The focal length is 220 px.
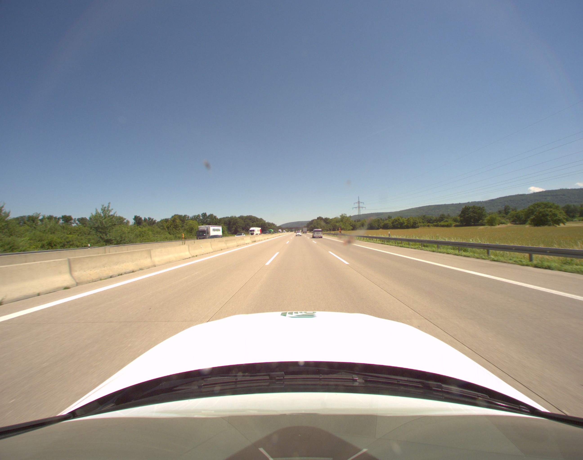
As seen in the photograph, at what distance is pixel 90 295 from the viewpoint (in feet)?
17.9

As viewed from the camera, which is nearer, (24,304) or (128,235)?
(24,304)

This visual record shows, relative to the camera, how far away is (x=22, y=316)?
4093mm

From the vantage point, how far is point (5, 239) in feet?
79.9

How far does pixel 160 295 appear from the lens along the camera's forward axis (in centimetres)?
535

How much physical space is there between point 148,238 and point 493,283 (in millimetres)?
54690

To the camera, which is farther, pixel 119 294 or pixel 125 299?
pixel 119 294

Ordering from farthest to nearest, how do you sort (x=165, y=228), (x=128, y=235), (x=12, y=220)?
(x=165, y=228) → (x=128, y=235) → (x=12, y=220)

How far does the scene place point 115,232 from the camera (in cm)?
3671

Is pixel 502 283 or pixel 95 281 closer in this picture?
pixel 502 283

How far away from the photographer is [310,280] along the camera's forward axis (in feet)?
21.5

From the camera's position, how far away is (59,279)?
6162 millimetres

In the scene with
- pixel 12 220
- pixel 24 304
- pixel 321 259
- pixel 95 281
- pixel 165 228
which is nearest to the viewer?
pixel 24 304

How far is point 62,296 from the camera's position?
17.6 ft

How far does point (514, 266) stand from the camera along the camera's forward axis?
861 centimetres

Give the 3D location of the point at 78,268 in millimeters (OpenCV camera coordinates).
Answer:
(-6729, 1235, 6774)

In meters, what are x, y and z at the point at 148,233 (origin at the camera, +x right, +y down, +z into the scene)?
(-32.41, 0.95, 48.13)

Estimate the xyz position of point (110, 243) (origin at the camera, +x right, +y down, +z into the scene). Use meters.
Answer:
(-30.81, 2.39, 36.27)

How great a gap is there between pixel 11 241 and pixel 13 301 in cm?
3079

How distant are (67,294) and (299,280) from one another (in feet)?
19.6

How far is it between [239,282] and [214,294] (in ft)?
4.23

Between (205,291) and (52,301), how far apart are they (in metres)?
3.32

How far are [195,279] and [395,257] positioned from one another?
32.2 feet
